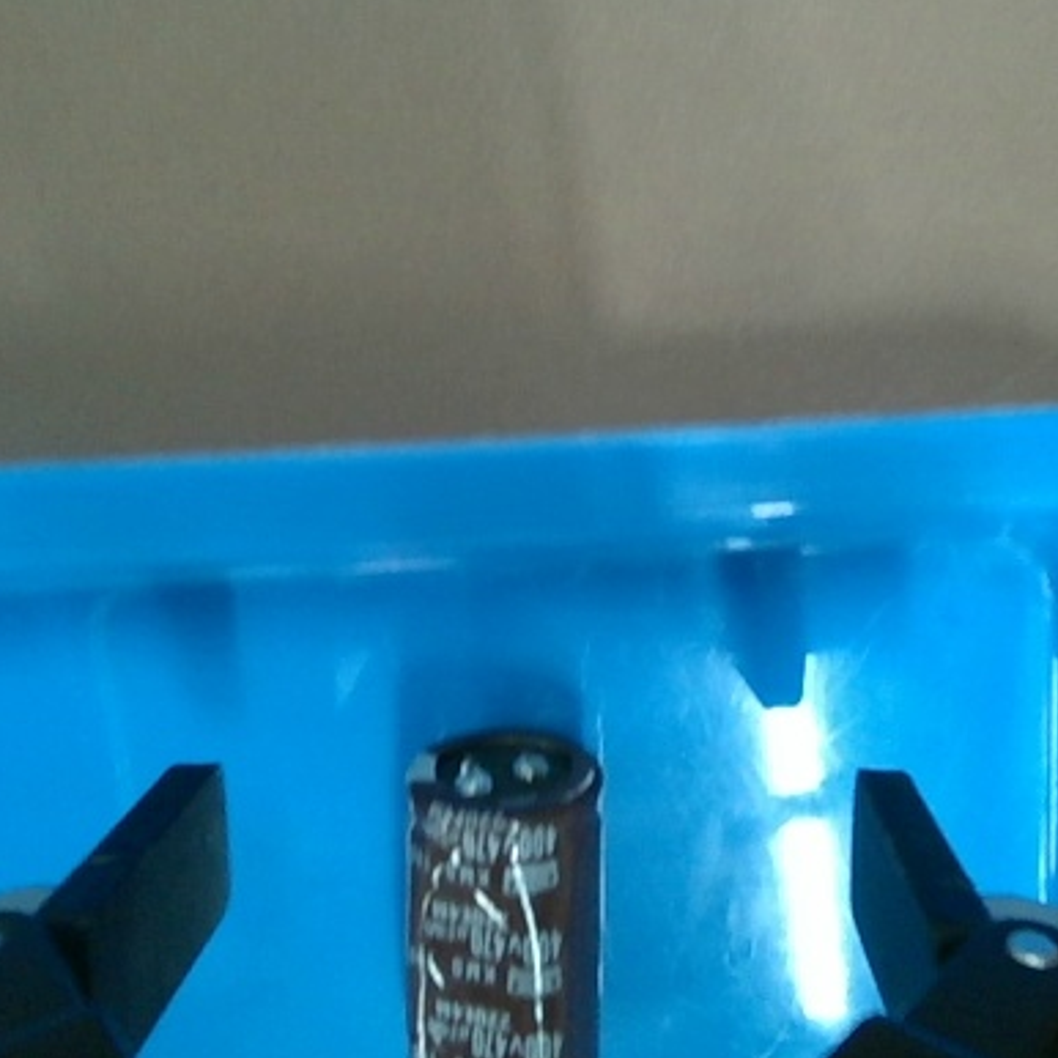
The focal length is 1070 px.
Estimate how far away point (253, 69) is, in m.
0.16
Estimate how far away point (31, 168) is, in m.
0.16
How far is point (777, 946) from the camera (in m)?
0.18
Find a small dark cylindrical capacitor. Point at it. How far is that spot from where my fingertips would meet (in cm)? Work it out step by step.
Where the fingertips would meet: pixel (539, 830), depth ≈ 16.4 cm
Small dark cylindrical capacitor: pixel (502, 801), depth ≈ 15.0 cm
Forward = object depth − fingertip depth = 15.0 − 16.4 = -1.4 cm
Right of the fingertips ≈ -0.4 cm
Down from the fingertips ≈ -0.9 cm
Distance = √(forward² + right² + down²) = √((-1.4)² + (-0.4)² + (-0.9)²) = 1.7 cm
